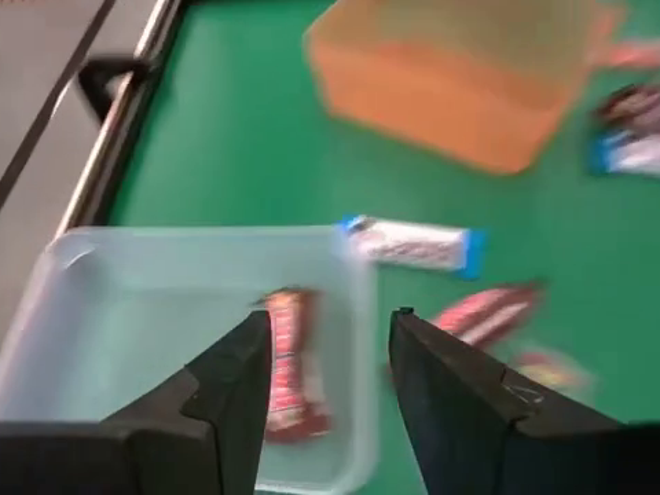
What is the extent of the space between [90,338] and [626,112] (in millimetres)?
397

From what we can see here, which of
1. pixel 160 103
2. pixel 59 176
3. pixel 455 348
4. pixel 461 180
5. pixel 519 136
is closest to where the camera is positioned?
pixel 455 348

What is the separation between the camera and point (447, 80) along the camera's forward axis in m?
0.286

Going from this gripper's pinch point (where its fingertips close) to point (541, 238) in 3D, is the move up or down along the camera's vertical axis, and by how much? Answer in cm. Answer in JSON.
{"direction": "up", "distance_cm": 2.6}

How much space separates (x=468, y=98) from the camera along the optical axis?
0.941ft

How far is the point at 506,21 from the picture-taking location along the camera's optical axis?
1.163 ft

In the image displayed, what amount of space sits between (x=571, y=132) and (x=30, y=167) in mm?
1773

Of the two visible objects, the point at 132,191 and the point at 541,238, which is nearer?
the point at 541,238

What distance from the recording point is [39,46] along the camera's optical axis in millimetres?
1939

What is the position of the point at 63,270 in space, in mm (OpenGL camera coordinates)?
(-158, -13, -250)

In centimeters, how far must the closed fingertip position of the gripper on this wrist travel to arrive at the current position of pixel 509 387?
4.8

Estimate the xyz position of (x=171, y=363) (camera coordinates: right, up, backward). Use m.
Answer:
(-0.098, -0.072, -0.267)

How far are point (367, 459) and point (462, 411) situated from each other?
185 millimetres

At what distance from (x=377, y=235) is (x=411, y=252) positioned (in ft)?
0.082

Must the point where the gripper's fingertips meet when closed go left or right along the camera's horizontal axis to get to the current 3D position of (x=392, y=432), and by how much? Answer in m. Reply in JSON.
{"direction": "right", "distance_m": 0.033}

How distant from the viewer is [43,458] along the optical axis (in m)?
0.033

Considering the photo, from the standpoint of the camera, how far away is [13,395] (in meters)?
0.207

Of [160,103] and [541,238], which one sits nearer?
[541,238]

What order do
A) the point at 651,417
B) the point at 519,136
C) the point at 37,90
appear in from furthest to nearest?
the point at 37,90
the point at 519,136
the point at 651,417

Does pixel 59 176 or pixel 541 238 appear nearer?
pixel 541 238

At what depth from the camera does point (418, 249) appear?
29.3 cm

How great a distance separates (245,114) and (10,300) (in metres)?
1.297

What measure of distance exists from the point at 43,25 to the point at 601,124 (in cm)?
250.5

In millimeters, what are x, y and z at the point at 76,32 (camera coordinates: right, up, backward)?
(-1178, 1000, -1965)

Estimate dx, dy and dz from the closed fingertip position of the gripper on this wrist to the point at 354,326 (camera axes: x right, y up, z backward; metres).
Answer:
(0.014, -0.028, -0.163)

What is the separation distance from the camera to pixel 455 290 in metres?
0.283

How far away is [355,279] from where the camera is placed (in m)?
0.228
